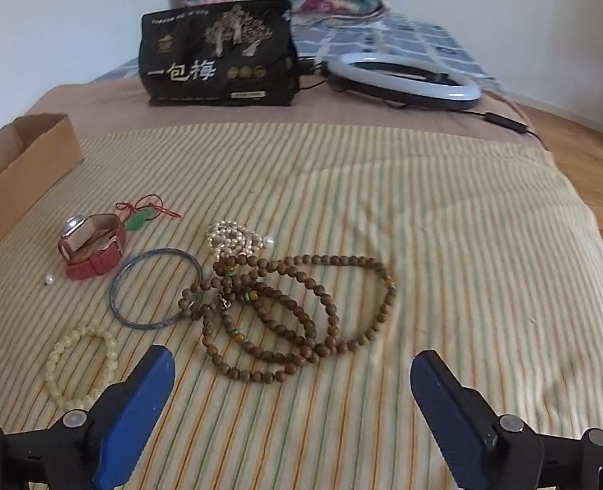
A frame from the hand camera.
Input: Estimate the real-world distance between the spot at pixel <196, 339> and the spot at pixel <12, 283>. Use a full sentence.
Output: Between the spot at pixel <196, 339> and the spot at pixel <12, 283>, the distance is 7.7 inches.
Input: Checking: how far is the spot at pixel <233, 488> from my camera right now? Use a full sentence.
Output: The distance from the camera to the spot at pixel <233, 488> is 5.4 inches.
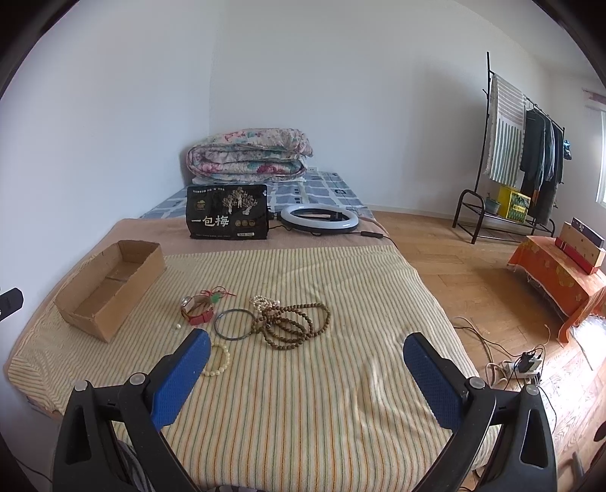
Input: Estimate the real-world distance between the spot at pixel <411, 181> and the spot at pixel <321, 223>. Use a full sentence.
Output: Between the spot at pixel <411, 181> and the spot at pixel <321, 223>, the distance is 62.0 inches.
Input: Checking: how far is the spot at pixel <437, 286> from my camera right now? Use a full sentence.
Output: The distance from the camera to the spot at pixel <437, 286> is 41.4 inches.
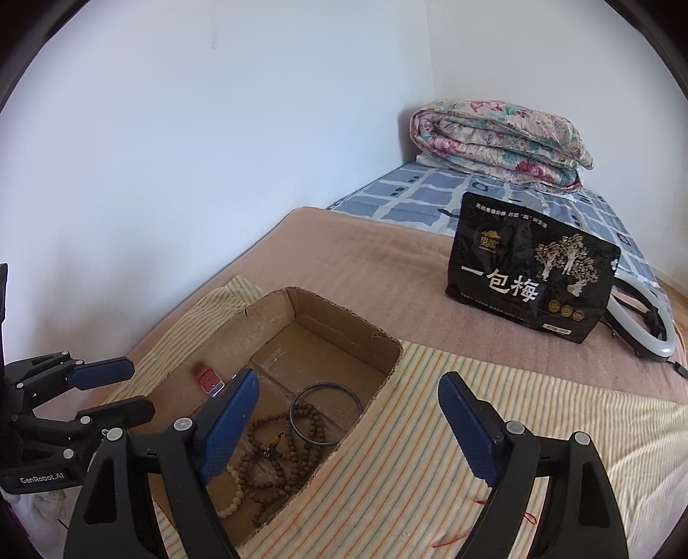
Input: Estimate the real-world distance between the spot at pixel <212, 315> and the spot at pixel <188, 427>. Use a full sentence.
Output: Between the spot at pixel <212, 315> and the spot at pixel <188, 427>, the distance is 13.6 inches.
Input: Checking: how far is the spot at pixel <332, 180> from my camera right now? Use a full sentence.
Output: The distance from the camera to the spot at pixel <332, 180> is 27.0 inches.
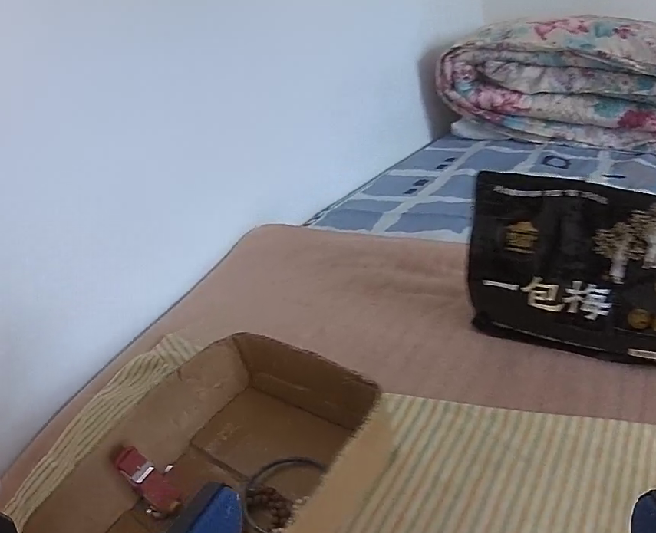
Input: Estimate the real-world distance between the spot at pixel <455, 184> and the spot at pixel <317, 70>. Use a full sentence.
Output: Between the spot at pixel <455, 184> and the spot at pixel <317, 70>, the distance is 13.1 inches.
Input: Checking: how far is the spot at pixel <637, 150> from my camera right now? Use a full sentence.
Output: The distance from the camera to the spot at pixel <637, 150> is 35.6 inches.
